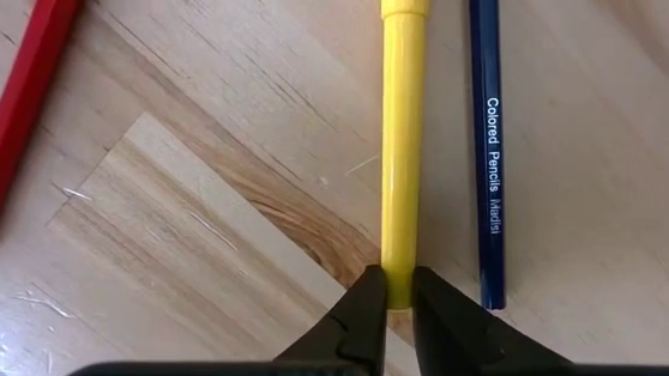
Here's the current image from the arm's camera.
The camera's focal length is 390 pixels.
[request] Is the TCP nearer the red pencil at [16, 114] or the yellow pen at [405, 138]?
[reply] The yellow pen.
